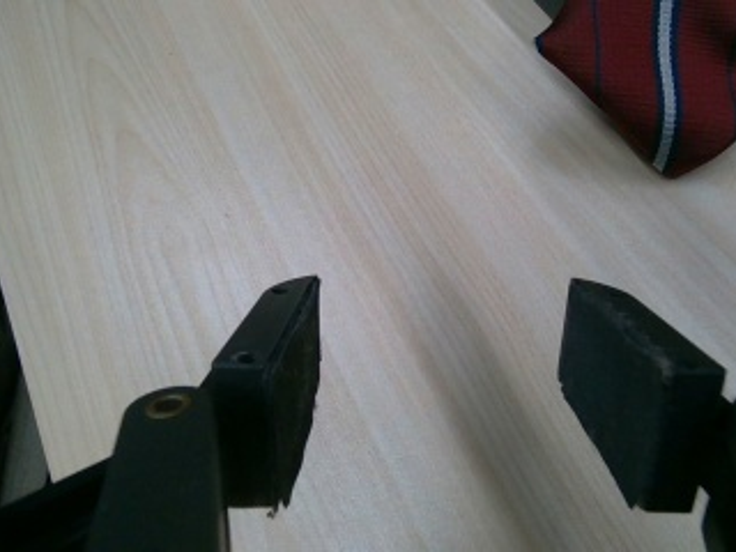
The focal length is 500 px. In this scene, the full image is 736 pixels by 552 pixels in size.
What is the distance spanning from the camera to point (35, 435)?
25.5 cm

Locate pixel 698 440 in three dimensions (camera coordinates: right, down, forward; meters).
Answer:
(0.046, 0.023, 0.067)

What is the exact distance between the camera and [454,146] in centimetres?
17.0

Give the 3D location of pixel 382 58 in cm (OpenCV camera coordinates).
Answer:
(0.6, -8.1, 18.5)

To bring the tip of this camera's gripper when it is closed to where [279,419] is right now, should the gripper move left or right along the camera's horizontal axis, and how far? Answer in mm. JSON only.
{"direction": "left", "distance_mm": 27}

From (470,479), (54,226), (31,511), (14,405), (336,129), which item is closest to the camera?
(31,511)

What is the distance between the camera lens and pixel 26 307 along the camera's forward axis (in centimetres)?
19.6

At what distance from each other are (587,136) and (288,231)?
10.5 centimetres

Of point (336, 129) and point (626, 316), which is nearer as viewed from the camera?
point (626, 316)

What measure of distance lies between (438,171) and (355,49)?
6.1 centimetres

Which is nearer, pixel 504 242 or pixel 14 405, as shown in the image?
pixel 504 242

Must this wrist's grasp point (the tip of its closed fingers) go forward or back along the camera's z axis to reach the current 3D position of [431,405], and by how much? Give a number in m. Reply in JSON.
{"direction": "forward", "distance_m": 0.038}

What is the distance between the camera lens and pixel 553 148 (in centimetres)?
16.1

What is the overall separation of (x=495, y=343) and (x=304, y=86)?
119mm

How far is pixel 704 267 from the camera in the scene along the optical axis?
0.462 feet

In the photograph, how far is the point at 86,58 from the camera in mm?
223

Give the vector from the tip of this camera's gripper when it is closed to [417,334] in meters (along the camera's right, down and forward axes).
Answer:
(0.001, 0.012, 0.044)

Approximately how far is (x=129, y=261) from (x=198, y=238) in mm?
29

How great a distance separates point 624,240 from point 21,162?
0.236 m

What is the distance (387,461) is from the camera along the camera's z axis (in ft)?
0.488

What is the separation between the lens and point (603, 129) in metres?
0.158

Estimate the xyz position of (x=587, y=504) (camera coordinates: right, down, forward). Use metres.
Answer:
(0.060, 0.062, 0.133)

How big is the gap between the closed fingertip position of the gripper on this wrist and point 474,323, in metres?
0.046

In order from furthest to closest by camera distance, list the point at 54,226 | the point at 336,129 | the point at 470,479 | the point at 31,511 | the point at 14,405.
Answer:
the point at 14,405 → the point at 54,226 → the point at 336,129 → the point at 470,479 → the point at 31,511

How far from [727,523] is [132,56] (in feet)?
0.809

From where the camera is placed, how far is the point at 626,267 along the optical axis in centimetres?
14.6

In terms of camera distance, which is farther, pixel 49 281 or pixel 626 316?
pixel 49 281
